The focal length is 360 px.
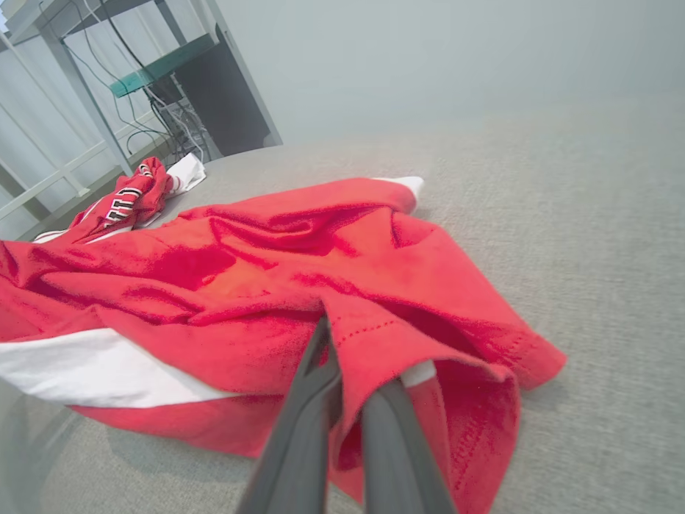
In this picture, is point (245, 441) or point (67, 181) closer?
point (245, 441)

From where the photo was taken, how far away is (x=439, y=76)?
623 mm

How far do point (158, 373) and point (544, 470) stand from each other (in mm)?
146

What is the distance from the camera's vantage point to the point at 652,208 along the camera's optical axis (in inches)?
7.02

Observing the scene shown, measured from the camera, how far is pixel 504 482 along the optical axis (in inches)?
4.53

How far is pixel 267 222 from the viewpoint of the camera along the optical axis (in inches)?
8.46

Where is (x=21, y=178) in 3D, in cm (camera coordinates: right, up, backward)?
(-172.0, 42.3, -193.1)

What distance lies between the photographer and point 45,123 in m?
2.01

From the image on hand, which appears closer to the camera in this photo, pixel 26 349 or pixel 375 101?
pixel 26 349

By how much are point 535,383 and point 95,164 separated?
267.0cm

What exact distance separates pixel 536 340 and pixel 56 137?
265.1 centimetres

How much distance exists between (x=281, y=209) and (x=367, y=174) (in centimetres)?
12.4

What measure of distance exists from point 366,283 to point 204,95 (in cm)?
156.0

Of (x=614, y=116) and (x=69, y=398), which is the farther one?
(x=614, y=116)

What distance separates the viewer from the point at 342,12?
2.077ft

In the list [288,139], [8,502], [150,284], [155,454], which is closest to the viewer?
[150,284]

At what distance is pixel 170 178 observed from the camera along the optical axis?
464 mm

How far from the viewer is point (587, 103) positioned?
29.5cm

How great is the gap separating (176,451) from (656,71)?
676 mm

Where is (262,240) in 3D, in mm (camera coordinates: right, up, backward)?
(-47, 10, -216)

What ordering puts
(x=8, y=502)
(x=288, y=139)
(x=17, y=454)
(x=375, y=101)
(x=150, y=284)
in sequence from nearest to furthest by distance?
(x=150, y=284) < (x=8, y=502) < (x=17, y=454) < (x=375, y=101) < (x=288, y=139)

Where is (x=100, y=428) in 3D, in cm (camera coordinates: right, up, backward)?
(-15.2, -10.7, -21.5)

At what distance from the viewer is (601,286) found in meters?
0.15
